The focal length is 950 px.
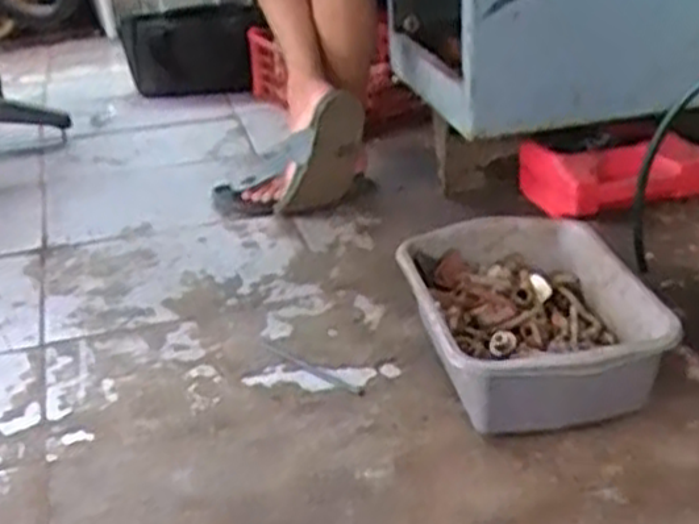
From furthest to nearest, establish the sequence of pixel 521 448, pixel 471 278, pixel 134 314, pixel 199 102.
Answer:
pixel 199 102 → pixel 134 314 → pixel 471 278 → pixel 521 448

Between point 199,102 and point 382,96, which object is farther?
point 199,102

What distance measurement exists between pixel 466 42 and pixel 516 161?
31.1 centimetres

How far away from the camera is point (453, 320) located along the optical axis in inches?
42.35

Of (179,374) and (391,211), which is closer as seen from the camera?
(179,374)

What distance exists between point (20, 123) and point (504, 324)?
2.922ft

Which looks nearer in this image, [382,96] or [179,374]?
[179,374]

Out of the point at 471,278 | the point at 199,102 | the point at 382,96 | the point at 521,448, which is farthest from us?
the point at 199,102

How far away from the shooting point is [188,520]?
0.94 meters

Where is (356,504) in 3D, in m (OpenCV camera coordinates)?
(0.007, 0.241, 0.940)

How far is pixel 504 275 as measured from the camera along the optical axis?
44.36 inches

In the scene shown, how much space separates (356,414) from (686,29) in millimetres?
669

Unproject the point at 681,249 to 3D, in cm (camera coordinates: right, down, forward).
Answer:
(46.3, -1.7, 130.6)

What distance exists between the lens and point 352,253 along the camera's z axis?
51.88 inches

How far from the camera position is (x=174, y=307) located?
125.6 centimetres

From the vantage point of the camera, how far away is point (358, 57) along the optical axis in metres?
1.33

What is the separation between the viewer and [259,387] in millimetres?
1107

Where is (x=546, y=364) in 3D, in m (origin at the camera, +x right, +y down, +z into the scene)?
(0.195, 0.101, 0.928)

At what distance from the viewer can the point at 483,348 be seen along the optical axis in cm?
103.0

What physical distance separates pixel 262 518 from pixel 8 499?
0.27 metres

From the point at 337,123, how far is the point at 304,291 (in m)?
0.23

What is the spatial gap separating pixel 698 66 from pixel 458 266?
1.458ft

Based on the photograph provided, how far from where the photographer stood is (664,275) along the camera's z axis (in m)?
1.22
